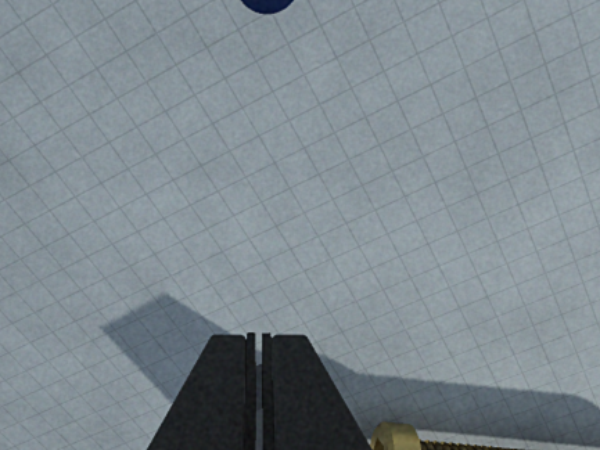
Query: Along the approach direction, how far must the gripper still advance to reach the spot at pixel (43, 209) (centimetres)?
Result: 11.1cm
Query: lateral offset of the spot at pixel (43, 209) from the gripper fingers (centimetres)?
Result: left by 7.6cm
